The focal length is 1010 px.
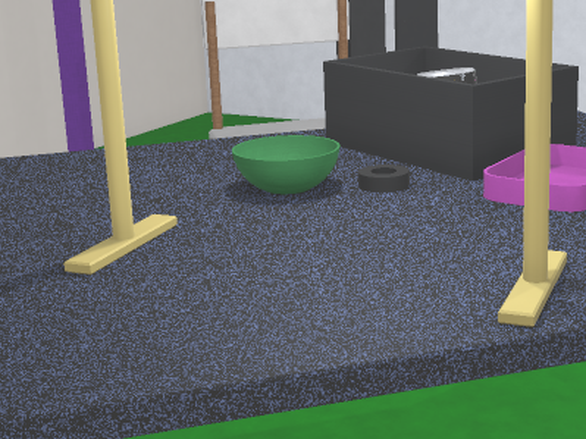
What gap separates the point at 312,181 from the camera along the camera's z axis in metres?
1.209

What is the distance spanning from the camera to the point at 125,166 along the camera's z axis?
1.035 metres

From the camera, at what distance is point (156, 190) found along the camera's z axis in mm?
1275

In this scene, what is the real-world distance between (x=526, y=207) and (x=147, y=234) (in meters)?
0.412

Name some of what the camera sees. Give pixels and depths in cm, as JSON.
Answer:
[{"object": "bowl", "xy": [287, 171], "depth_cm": 118.5}, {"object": "tray", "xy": [563, 172], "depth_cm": 125.4}]

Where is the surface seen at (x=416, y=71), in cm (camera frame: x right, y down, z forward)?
(19.0, -22.8, 154.2)

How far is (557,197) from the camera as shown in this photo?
110.9cm

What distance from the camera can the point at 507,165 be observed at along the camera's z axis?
1.225 metres

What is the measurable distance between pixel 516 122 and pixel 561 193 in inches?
7.48

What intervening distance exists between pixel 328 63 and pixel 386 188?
0.295 meters

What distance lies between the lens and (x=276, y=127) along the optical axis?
2898mm

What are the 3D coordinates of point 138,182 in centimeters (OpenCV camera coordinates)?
(-19.6, -4.7, 131.2)

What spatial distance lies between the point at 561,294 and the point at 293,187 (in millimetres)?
414

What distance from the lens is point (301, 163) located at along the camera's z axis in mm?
1183

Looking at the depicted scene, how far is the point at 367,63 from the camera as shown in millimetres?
1482
